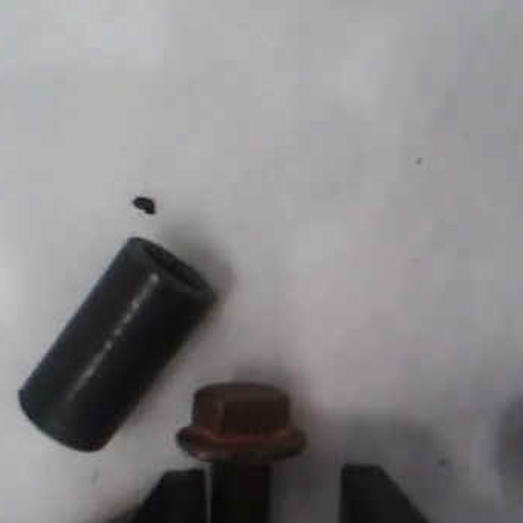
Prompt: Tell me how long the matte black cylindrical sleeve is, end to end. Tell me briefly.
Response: I make the matte black cylindrical sleeve about 35 millimetres.

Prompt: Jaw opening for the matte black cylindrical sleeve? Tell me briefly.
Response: I'd say 16 millimetres.

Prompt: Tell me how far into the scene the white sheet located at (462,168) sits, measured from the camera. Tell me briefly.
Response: The white sheet sits about 114 millimetres away.

